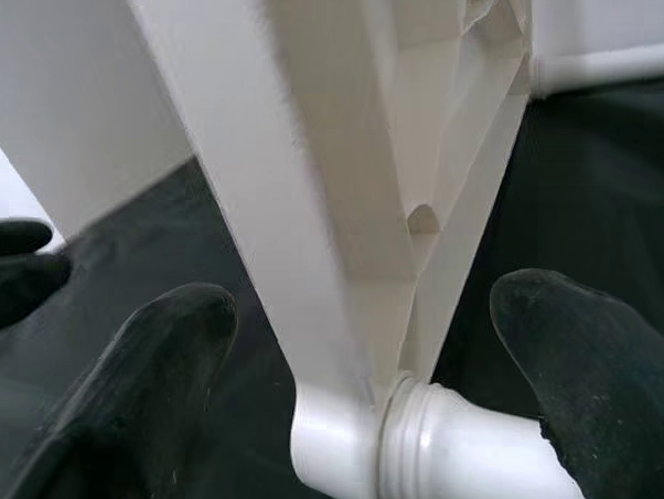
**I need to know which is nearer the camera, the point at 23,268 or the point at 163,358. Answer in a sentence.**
The point at 163,358 is the nearer one.

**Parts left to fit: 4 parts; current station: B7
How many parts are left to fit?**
There are 4 parts left to fit.

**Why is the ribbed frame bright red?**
The ribbed frame is white, not red.

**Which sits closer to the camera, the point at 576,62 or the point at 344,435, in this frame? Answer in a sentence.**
I'd say the point at 344,435.

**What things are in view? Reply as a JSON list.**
["ribbed frame", "round tube-like part", "gripper fingers", "floor-like surface", "pale wall-like panel"]

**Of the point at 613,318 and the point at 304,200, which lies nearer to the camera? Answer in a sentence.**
That's the point at 613,318.

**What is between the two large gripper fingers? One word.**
Frame

